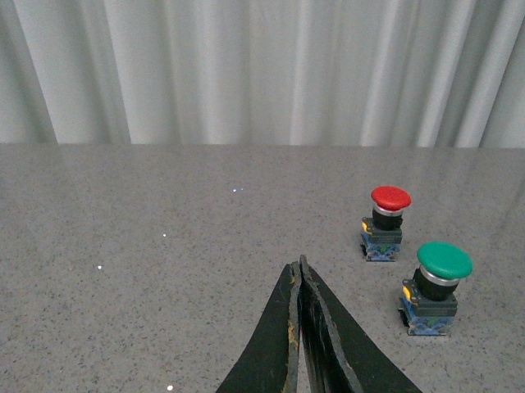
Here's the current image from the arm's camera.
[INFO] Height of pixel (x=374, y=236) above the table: 3.4 cm.
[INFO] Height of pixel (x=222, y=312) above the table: 0.0 cm.
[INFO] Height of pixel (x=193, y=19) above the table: 22.5 cm.
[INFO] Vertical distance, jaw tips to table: 16.4 cm.
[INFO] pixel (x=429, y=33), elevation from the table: 20.6 cm.
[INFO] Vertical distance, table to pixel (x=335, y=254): 0.0 cm.
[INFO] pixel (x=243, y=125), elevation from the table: 4.2 cm.
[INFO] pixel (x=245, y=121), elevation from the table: 5.0 cm.
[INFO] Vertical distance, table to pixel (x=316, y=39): 19.5 cm.
